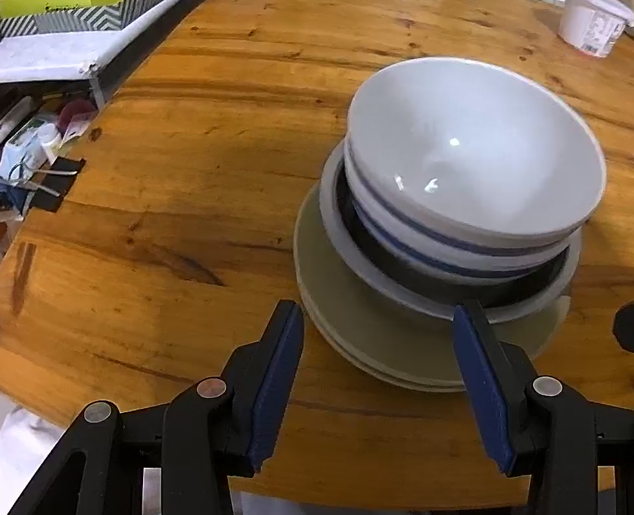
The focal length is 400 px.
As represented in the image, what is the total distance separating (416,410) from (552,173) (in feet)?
0.43

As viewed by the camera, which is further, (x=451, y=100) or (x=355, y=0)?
(x=355, y=0)

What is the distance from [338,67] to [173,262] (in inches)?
9.30

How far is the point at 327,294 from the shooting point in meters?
0.18

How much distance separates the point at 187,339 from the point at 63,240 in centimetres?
11.8

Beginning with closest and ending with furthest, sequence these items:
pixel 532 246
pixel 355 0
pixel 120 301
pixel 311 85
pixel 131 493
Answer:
1. pixel 131 493
2. pixel 532 246
3. pixel 120 301
4. pixel 311 85
5. pixel 355 0

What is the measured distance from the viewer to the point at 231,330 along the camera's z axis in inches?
8.02

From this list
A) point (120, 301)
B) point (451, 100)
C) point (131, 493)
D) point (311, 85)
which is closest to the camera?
point (131, 493)

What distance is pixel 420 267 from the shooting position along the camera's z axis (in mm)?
141

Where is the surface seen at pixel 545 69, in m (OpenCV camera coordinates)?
(0.267, -0.219, 0.374)

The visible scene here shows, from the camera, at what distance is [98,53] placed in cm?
36.5

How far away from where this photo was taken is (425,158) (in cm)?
19.0

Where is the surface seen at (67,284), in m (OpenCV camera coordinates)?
(-0.156, 0.021, 0.212)

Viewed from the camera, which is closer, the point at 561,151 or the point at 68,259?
the point at 561,151

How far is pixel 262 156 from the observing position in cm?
27.1

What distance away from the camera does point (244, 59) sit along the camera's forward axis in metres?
0.34

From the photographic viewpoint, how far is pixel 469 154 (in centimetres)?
18.8

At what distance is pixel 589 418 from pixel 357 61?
363 millimetres

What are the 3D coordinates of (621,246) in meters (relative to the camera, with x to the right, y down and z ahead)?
(0.226, -0.002, 0.235)

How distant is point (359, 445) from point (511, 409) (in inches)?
4.69

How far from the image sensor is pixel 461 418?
0.585 feet

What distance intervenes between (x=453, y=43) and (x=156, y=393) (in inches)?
17.36

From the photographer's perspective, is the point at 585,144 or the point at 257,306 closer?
the point at 585,144
